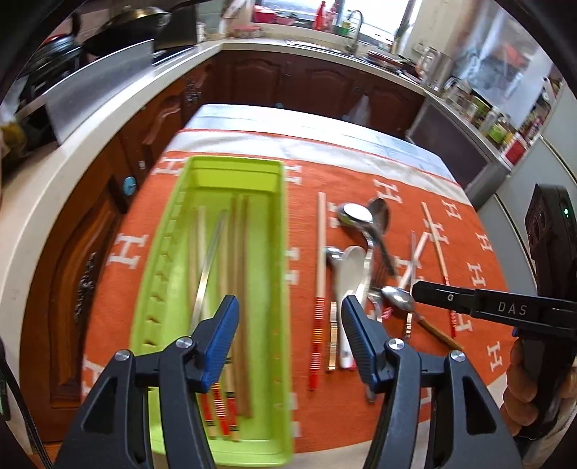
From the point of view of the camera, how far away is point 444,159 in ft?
2.620

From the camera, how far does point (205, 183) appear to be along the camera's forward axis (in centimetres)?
26.6

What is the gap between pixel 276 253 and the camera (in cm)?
21.0

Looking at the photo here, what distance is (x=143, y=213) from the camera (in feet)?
0.770

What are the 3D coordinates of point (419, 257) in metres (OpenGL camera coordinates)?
(0.187, -0.018, -0.274)

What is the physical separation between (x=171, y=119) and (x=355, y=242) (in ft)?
1.846

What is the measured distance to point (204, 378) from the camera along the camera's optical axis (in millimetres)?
62

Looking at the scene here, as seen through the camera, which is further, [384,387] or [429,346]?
[429,346]

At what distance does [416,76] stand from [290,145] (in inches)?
55.28

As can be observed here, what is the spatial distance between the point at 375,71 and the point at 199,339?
123.9 centimetres

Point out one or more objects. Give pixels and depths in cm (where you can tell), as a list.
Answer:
- black wok (126, 26)
- pale L-shaped counter (108, 133)
- orange cloth (359, 177): 34.2 cm
- sink tap (355, 45)

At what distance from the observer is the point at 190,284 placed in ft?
0.652

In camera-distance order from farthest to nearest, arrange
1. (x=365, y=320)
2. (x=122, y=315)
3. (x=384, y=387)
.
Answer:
1. (x=122, y=315)
2. (x=365, y=320)
3. (x=384, y=387)

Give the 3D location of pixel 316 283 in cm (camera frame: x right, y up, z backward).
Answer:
(3.1, -4.0, -22.7)

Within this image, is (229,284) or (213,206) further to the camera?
(213,206)

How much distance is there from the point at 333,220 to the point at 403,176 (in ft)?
0.738

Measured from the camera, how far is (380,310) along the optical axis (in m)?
0.218

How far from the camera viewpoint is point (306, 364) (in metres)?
0.180
